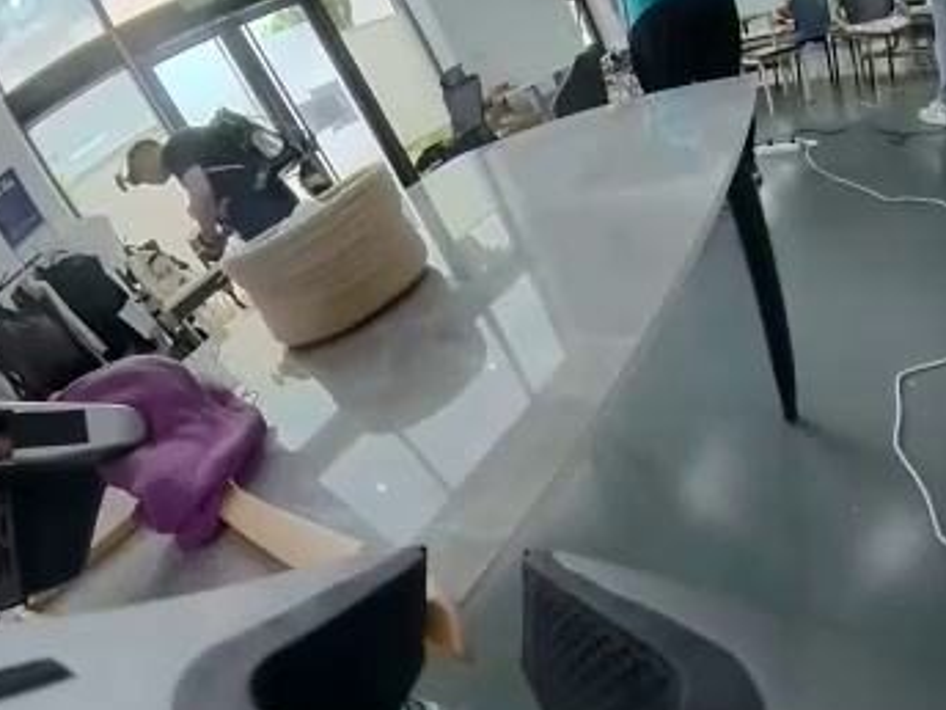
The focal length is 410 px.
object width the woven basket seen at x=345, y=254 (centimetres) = 8.7
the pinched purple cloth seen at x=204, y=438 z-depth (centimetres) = 21.4
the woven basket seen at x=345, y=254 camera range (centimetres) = 27.4
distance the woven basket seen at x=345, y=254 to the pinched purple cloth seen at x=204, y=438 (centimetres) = 14.8
